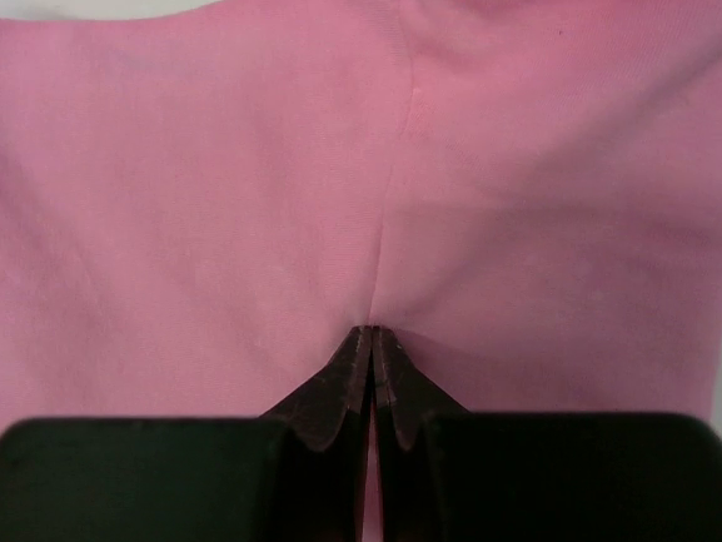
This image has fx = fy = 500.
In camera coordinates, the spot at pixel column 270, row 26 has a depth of 0.151m.
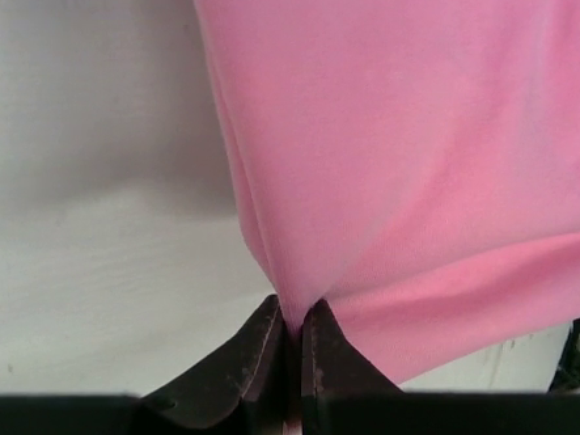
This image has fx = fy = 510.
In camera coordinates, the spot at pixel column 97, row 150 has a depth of 0.192m.
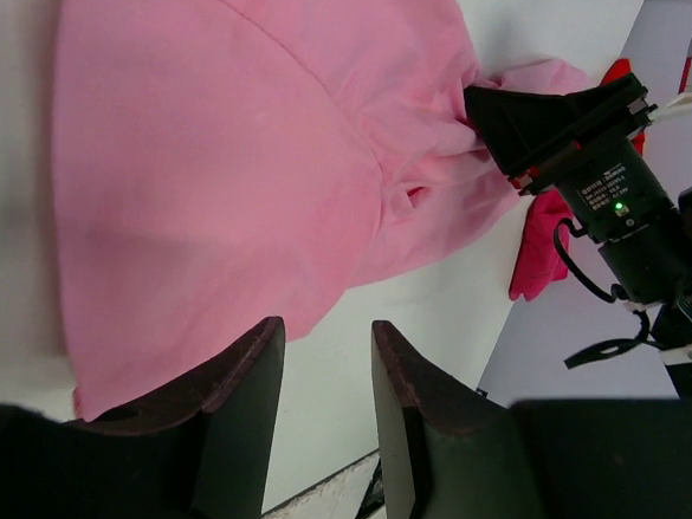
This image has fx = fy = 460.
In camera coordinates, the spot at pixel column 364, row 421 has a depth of 0.476m.
